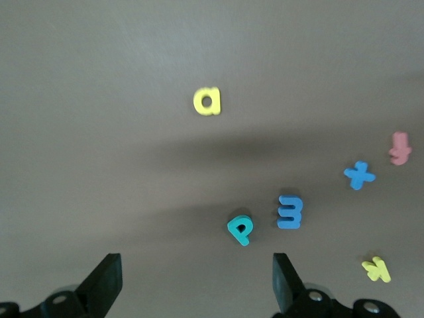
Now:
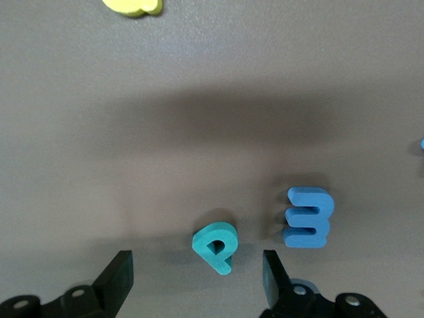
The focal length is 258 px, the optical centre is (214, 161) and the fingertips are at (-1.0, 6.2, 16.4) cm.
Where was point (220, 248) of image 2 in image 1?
[243, 229]
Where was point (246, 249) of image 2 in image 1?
[257, 230]
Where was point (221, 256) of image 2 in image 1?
[243, 234]
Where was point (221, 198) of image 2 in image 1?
[244, 201]
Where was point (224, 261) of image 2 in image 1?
[245, 237]
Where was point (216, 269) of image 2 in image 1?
[240, 242]
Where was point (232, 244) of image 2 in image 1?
[249, 226]
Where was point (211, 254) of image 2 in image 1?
[238, 232]
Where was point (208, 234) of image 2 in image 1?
[236, 221]
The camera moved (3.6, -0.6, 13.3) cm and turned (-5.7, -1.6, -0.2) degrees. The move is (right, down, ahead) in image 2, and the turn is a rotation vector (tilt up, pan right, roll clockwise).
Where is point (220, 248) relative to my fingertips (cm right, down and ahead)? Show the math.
Same point in image 1: (243, 229)
Lens distortion: small
Corrected for the turn = (243, 229) rotated by (5.7, 1.6, 0.2) degrees = (249, 202)
Disparity in y = 202 - 248 = -46 px
Pixels from centre = 202 - 161 = 41 px
Depth = (focal length * move down - pixels from centre * move ahead) / disparity = (258 * (-0.6) - 41 * 13.3) / (-46) = (-154.8 - 545.3) / (-46) = -700.1 / (-46) = 15.2 cm
Right of the camera = (x - centre x) * depth / focal length = (220 - 214) * 15.2 / 258 = 0.4 cm
Down from the camera = (y - centre y) * depth / focal length = (248 - 161) * 15.2 / 258 = 5.1 cm
Offset = (right, down, depth) - fingertips = (0.4, 5.1, 15.2) - (-1.0, 6.2, 16.4) = (1.4, -1.1, -1.2) cm
Would closing now pinch that exact spot? maybe
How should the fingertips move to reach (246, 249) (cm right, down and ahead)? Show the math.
Same point in image 1: (257, 230)
Lens distortion: small
Corrected for the turn = (257, 230) rotated by (5.7, 1.6, 0.2) degrees = (263, 204)
Disparity in y = 204 - 249 = -45 px
Pixels from centre = 204 - 161 = 43 px
Depth = (focal length * move down - pixels from centre * move ahead) / disparity = (258 * (-0.6) - 43 * 13.3) / (-45) = (-154.8 - 571.9) / (-45) = -726.7 / (-45) = 16.1 cm
Right of the camera = (x - centre x) * depth / focal length = (246 - 214) * 16.1 / 258 = 2.0 cm
Down from the camera = (y - centre y) * depth / focal length = (249 - 161) * 16.1 / 258 = 5.5 cm
Offset = (right, down, depth) - fingertips = (2.0, 5.5, 16.1) - (-1.0, 6.2, 16.4) = (3.0, -0.7, -0.3) cm
Would closing now pinch that exact spot? maybe
